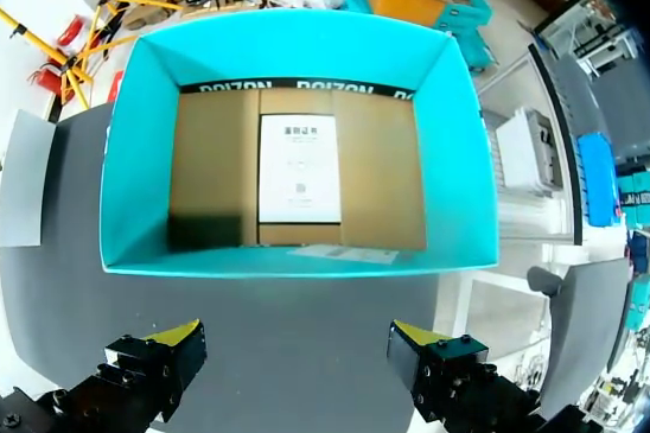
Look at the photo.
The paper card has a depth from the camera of 35 cm.
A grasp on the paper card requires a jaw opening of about 11 cm.
